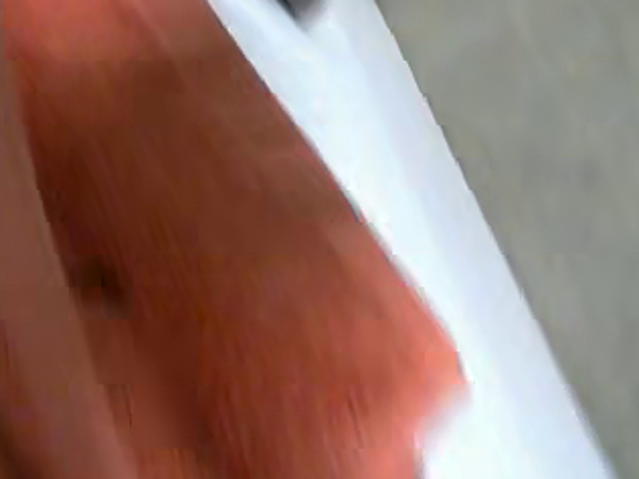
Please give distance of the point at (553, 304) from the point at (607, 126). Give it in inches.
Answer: About 5.8 in.
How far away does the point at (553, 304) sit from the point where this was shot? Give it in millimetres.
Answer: About 637 mm.
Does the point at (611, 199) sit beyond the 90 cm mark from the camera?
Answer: No.
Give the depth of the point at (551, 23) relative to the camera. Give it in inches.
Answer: About 26.5 in.
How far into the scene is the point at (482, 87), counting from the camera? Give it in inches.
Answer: About 27.7 in.
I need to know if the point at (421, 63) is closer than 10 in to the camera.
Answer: No.
